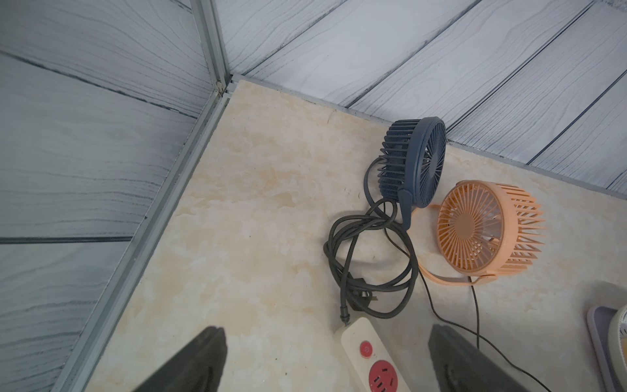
### If you kept only the pixel columns with index below width / 2, would the orange desk fan seen at (488, 218) still be visible?
A. no
B. yes
A.

### If the image were rotated 180 degrees in its own plane, which side of the cream power strip would the orange desk fan seen at (488, 218) be on, right or left?
A. left
B. right
A.

